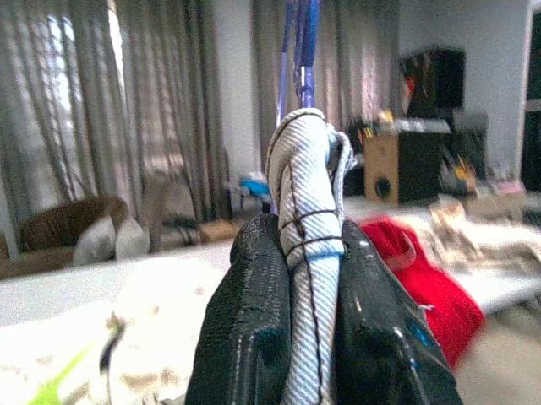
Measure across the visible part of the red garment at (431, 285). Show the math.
Physical span ≈ 24.9 cm
Opposite edges: (386, 217), (468, 341)
Span in pixels = √((468 - 386)² + (341 - 217)²) = 149 px
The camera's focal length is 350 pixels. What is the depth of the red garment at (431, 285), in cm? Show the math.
Depth = focal length × physical span / span in pixels = 350 × 24.9 / 149 = 58.5 cm
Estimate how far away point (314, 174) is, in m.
0.076
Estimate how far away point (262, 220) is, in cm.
8.2
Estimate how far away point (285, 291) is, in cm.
6.3
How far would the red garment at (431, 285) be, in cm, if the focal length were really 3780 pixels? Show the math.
Depth = focal length × physical span / span in pixels = 3780 × 24.9 / 149 = 631.7 cm
